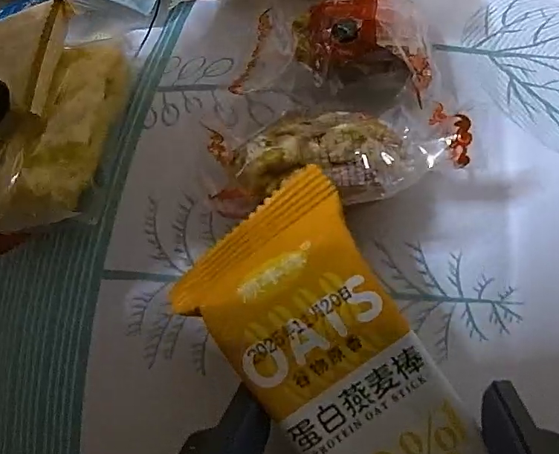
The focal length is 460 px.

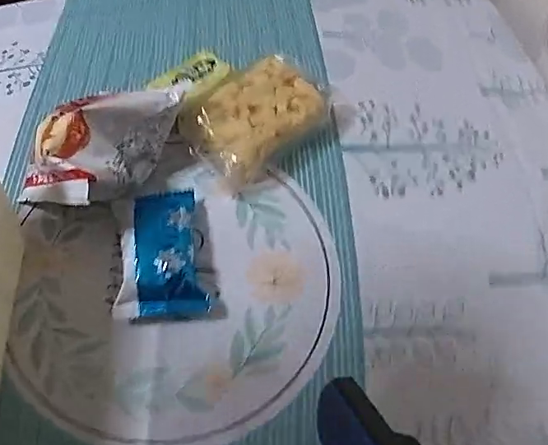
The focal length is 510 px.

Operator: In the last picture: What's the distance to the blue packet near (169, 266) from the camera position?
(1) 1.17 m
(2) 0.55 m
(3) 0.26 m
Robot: (3) 0.26 m
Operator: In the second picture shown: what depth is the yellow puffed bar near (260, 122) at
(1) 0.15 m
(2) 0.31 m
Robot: (2) 0.31 m
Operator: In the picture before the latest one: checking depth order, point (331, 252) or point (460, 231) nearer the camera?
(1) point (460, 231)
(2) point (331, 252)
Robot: (2) point (331, 252)
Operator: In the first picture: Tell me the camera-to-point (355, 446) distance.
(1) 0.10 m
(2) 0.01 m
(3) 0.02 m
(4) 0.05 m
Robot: (1) 0.10 m
